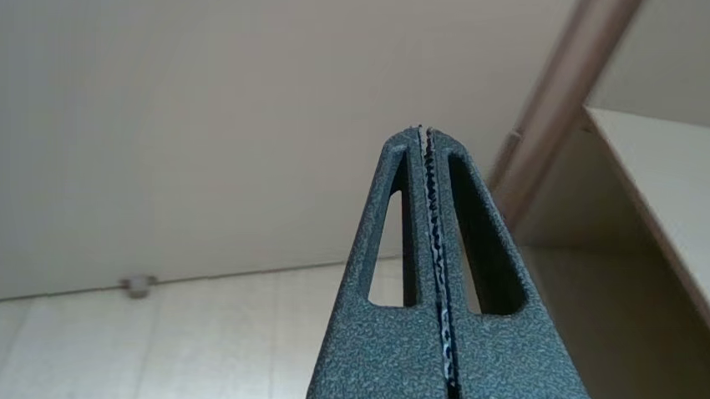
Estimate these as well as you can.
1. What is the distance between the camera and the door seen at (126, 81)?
63.9 centimetres
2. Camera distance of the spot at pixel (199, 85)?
66.4 centimetres
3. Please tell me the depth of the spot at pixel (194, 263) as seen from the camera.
90.3 centimetres
